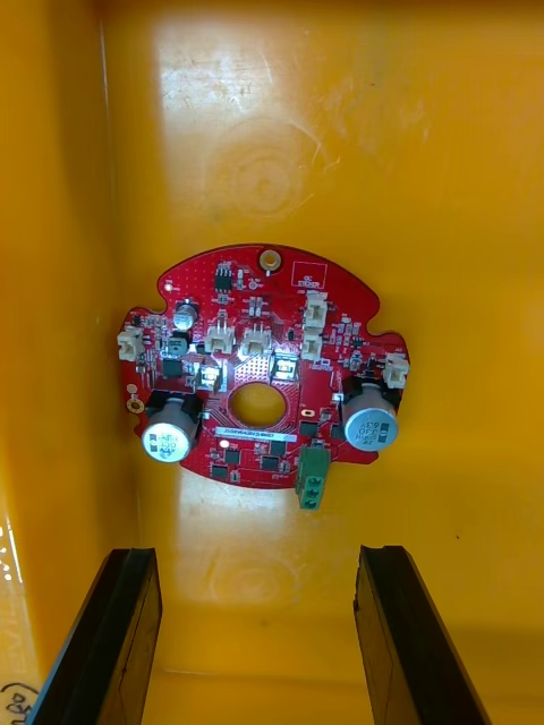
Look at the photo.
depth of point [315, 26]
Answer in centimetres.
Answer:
12.0 centimetres.
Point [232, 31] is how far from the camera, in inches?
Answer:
4.8 inches.
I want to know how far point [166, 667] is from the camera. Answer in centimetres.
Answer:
20.5 centimetres.
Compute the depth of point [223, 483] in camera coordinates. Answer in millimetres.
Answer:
167 millimetres.
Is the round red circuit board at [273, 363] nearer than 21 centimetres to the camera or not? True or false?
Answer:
True.
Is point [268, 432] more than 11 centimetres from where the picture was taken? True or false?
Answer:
True.
